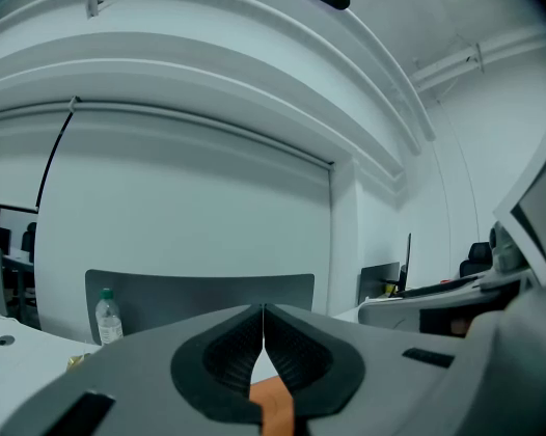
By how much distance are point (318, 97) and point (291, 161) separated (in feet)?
1.526

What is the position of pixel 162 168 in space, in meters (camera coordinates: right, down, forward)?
(-0.532, -0.248, 0.648)

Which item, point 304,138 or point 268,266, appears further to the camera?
point 304,138

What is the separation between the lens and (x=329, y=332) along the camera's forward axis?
0.064 m

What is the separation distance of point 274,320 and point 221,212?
2.420ft

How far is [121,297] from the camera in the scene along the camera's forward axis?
11.76 inches

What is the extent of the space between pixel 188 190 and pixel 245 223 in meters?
0.338

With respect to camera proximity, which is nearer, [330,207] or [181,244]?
[181,244]

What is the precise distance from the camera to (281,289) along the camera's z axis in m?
0.573

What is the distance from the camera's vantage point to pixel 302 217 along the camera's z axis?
1043mm

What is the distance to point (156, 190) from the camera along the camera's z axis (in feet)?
2.039

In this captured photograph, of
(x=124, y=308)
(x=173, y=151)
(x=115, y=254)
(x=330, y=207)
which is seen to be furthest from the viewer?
(x=330, y=207)

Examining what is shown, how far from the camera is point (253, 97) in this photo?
2.342ft

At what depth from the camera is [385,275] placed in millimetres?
1103

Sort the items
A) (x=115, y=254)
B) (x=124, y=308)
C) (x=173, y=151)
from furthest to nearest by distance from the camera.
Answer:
(x=173, y=151) → (x=115, y=254) → (x=124, y=308)

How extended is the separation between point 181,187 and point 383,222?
162.5cm

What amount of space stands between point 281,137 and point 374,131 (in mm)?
917

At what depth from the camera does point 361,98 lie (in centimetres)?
123.6

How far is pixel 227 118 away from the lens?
0.819m

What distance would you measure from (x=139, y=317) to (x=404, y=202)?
7.565 ft

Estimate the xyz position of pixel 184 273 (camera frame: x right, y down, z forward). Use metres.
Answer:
(-0.407, 0.255, 0.633)

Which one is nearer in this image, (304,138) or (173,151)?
(173,151)

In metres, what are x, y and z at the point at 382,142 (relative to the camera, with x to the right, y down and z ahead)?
(1.039, -0.716, 1.273)
